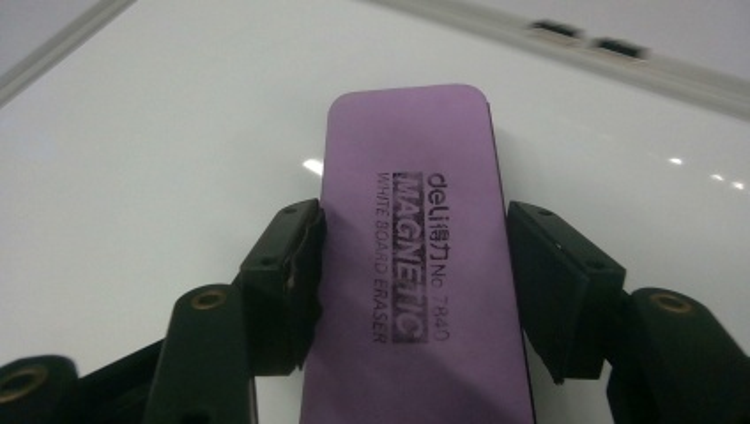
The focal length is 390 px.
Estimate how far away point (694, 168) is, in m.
0.131
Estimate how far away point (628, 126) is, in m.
0.140
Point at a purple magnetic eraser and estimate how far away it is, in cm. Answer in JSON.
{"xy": [418, 361], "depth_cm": 7.8}
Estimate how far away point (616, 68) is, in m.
0.152
